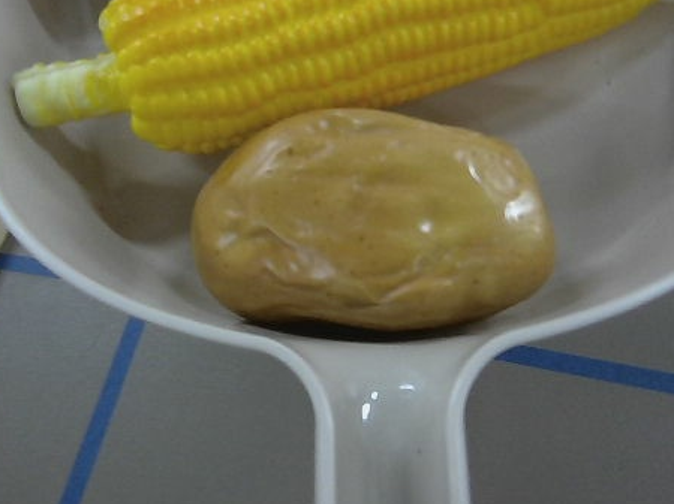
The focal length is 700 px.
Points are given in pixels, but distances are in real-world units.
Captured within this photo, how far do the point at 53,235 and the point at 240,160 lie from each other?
0.154 ft

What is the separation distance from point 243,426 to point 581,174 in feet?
0.68

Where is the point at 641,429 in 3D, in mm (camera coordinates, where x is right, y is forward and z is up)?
(139, 314, -81)

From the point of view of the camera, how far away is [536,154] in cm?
20.4

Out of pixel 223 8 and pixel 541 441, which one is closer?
pixel 223 8

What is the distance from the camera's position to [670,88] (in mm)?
202

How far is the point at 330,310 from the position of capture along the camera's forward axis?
15.5cm

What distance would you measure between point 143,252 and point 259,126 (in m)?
0.05

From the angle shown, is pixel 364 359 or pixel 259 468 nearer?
pixel 364 359

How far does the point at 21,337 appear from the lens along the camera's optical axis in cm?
37.3

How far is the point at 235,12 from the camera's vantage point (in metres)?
0.16

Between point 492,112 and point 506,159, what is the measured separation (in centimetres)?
4.8

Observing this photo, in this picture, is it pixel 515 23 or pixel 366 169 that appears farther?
pixel 515 23

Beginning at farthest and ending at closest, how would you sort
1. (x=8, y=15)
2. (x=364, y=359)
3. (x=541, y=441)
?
1. (x=541, y=441)
2. (x=8, y=15)
3. (x=364, y=359)

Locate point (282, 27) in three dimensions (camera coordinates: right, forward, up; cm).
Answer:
(-1.3, 16.5, 5.2)

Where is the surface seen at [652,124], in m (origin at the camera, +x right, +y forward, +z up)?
(0.091, 0.202, 0.037)

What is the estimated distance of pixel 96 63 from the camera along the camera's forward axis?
0.574ft

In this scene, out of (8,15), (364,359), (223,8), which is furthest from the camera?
(8,15)

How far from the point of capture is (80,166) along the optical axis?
193mm

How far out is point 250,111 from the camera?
172 millimetres

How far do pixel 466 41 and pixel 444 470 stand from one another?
0.350 feet

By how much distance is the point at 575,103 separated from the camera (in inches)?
8.07

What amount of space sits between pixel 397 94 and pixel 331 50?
22mm
